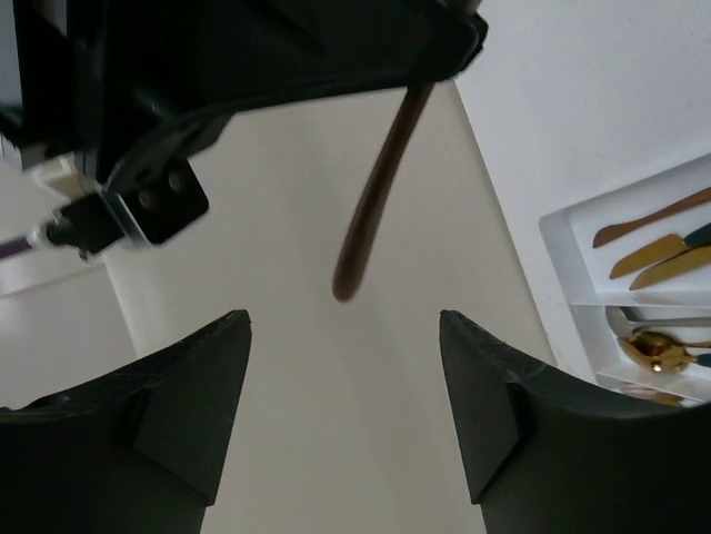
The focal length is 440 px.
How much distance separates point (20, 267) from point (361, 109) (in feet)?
1.694

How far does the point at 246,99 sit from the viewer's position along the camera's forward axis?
0.110 metres

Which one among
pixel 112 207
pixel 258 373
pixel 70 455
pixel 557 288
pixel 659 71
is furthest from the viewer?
pixel 258 373

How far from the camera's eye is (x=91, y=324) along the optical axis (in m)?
0.580

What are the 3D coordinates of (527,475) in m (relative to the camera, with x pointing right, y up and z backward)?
(0.029, -0.035, -0.075)

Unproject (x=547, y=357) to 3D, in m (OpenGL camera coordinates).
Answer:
(0.275, -0.123, -0.632)

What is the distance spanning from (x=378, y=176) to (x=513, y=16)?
0.438 meters

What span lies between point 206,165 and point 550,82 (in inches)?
17.48

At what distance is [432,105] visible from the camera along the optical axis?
0.643 meters

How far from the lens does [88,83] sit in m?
0.114

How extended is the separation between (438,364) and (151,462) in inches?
22.15

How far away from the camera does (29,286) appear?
1.894 ft

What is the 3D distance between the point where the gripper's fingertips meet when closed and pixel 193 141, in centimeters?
8.2

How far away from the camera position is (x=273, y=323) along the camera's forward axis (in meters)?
0.600

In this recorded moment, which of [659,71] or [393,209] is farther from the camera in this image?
[393,209]

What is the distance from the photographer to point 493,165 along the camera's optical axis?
2.010 feet

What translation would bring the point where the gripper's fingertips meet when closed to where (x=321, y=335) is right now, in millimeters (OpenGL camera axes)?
(-46, -70, -456)

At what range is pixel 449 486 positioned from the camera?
607 mm

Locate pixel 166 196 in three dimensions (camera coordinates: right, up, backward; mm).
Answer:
(-84, 33, -188)

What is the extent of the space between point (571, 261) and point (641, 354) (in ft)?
0.382

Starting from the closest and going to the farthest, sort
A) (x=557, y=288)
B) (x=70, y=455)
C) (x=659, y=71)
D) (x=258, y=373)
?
(x=70, y=455)
(x=659, y=71)
(x=557, y=288)
(x=258, y=373)

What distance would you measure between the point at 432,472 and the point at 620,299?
347 mm

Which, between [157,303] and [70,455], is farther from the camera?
[157,303]

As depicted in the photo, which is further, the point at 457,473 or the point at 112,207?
the point at 457,473

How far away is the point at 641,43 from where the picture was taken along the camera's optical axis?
321 mm

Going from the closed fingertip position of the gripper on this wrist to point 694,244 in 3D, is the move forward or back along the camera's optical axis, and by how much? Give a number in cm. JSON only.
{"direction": "forward", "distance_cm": 17.6}

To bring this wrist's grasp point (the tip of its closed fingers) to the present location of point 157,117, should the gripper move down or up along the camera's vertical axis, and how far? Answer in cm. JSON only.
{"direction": "up", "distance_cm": 5.8}
